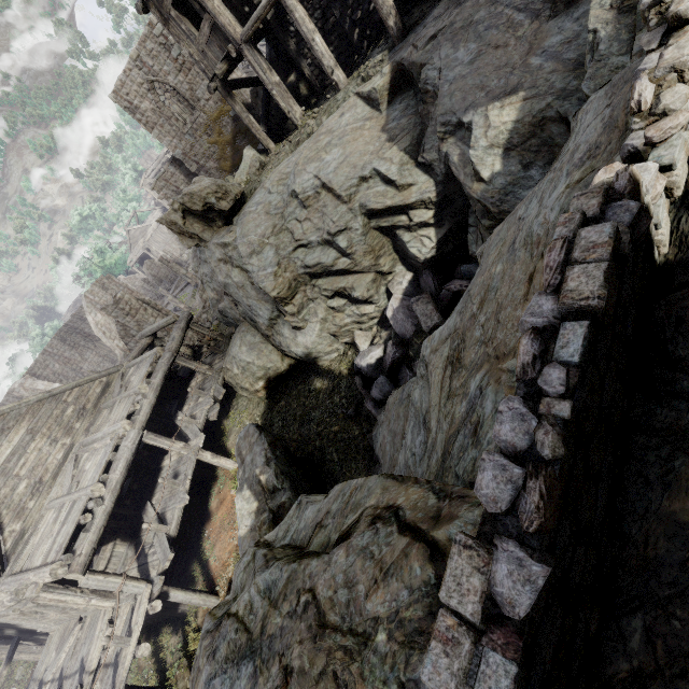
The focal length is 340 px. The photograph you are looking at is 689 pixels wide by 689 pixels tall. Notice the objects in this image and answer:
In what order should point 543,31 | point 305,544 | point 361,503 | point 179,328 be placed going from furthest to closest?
point 179,328
point 543,31
point 305,544
point 361,503

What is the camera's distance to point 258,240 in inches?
463

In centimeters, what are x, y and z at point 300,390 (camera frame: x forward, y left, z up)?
(1413, 179, -188)

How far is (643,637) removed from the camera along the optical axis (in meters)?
1.34

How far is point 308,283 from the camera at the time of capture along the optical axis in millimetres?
11977

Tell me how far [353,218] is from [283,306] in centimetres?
410

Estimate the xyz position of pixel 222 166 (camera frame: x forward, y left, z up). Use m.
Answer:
(26.03, 9.23, 13.46)

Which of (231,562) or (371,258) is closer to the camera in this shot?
(371,258)

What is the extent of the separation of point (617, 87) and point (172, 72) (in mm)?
27341

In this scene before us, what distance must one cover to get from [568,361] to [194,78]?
2888 centimetres

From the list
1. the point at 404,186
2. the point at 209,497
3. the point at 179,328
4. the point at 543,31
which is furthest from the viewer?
the point at 179,328

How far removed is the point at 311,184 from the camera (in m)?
10.6

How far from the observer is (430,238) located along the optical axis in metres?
9.51

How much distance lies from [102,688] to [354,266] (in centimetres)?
1402

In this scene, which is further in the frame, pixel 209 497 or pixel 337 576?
pixel 209 497

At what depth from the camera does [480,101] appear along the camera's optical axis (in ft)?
22.4

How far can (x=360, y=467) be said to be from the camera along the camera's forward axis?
32.9ft

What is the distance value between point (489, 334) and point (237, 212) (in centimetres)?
1329

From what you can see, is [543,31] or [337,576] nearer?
[337,576]

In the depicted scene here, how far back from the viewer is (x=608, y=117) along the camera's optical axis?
3.16 meters

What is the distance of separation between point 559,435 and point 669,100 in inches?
90.4

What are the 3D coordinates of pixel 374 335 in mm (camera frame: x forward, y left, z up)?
(11844, -1018, 315)

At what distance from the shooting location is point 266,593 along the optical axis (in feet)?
8.88
